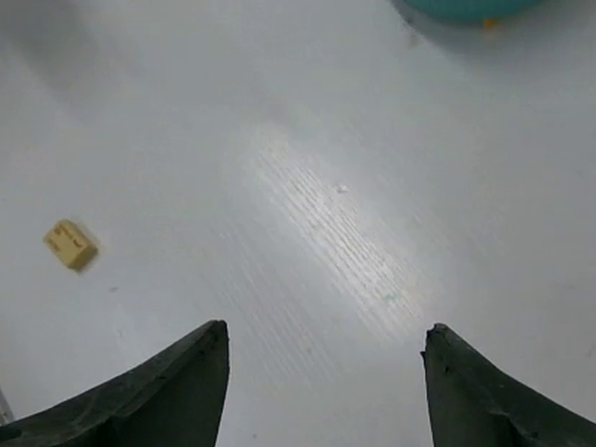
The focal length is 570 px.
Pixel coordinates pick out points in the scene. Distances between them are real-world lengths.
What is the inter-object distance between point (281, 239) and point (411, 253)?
8.7cm

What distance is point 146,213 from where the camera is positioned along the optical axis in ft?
1.365

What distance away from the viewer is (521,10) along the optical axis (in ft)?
1.233

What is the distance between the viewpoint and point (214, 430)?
135 mm

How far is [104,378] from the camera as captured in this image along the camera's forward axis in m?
0.390

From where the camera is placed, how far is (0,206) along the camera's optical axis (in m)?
0.457

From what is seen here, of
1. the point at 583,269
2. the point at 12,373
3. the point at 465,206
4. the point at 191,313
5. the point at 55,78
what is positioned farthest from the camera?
the point at 55,78

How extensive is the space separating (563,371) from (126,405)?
28.4 centimetres

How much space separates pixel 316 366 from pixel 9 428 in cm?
27.7

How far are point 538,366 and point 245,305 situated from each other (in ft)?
0.609

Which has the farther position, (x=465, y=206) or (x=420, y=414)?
(x=465, y=206)

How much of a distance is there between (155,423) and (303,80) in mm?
343

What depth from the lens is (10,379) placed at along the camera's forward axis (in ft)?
1.349

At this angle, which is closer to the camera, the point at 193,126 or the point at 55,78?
the point at 193,126

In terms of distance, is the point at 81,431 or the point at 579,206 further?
the point at 579,206

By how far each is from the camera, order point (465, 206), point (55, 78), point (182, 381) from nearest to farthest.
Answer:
point (182, 381) < point (465, 206) < point (55, 78)

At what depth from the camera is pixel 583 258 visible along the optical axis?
1.048 ft

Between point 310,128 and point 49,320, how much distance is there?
0.230 metres

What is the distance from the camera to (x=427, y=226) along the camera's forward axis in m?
0.353

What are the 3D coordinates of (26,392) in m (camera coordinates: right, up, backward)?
(-0.189, -0.119, -0.405)

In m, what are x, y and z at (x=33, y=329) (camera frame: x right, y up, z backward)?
(-0.188, -0.076, -0.417)

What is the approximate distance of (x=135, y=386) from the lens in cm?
10.0

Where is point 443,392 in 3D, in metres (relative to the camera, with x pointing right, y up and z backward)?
(0.031, -0.036, -0.115)
